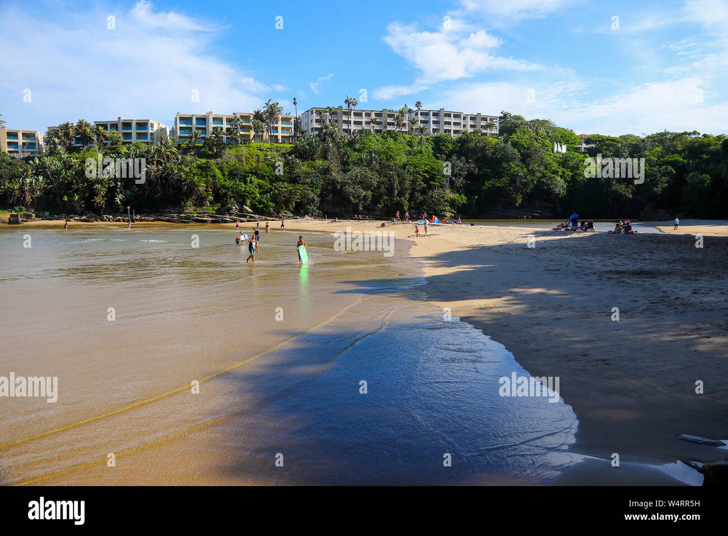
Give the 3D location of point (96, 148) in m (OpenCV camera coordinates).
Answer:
(-48.69, -21.73, 78.94)

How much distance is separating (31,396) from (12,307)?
24.6ft

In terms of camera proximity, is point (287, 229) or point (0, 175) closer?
point (287, 229)

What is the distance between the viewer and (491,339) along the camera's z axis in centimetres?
822

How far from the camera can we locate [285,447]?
447 cm

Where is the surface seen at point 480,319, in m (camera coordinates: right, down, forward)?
(2.60, 1.15, 9.71)

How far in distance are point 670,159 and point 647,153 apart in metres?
6.29

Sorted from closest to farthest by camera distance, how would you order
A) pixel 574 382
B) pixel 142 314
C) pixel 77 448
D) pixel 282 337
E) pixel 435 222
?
1. pixel 77 448
2. pixel 574 382
3. pixel 282 337
4. pixel 142 314
5. pixel 435 222

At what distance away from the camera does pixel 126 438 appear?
15.4 ft

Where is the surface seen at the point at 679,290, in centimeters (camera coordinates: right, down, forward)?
(799, 58, 1102)

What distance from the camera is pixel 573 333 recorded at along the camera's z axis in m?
8.01

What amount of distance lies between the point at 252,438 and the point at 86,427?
1.97 metres

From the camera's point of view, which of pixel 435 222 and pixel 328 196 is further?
pixel 328 196

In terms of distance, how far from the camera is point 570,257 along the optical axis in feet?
65.6

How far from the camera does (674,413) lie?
15.9 ft

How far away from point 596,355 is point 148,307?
1042 cm

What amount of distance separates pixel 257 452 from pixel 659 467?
3714 millimetres

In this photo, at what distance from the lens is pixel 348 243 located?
111ft

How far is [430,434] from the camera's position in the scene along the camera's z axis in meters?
4.71

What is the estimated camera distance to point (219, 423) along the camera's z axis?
501 centimetres

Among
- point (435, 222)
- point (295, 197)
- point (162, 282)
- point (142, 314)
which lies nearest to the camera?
point (142, 314)

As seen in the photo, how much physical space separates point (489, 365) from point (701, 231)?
3591 centimetres
